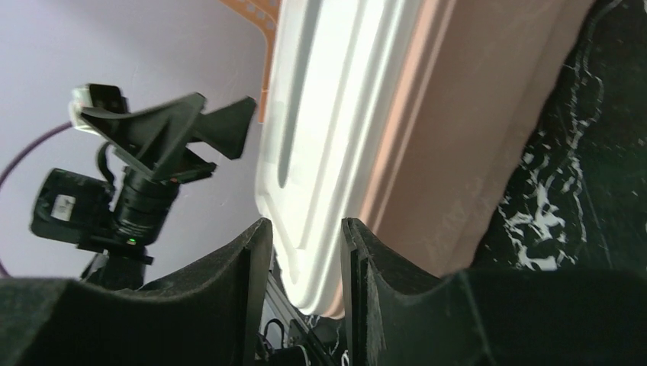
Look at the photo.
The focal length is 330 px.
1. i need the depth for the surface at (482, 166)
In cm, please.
Around 23.9 cm
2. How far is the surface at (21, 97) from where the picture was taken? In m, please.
Around 0.597 m
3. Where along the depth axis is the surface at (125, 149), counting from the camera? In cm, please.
Around 28.8 cm
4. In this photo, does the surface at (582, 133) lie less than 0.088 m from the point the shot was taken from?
Nope
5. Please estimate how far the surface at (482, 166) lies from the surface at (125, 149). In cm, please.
Around 29.4 cm
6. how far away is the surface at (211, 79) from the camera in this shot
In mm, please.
Around 724 mm
